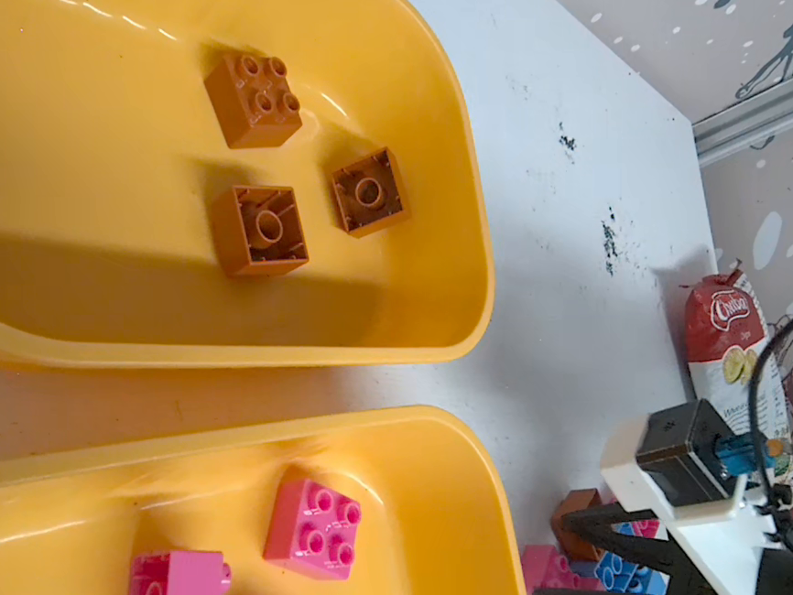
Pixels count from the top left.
Input: Would the studded pink cube seen at (312, 538) be too wide for fingers opened to 5 cm?
A: Yes
B: No
Output: B: No
Input: Vertically in the frame, which direction is the studded pink cube seen at (312, 538) from the small brown lego seen at (257, 107): down or up?
A: up
B: down
Output: B: down
Input: camera fixed. does the small brown lego seen at (257, 107) move left or right to get centred horizontally?
A: right
B: left
Output: A: right
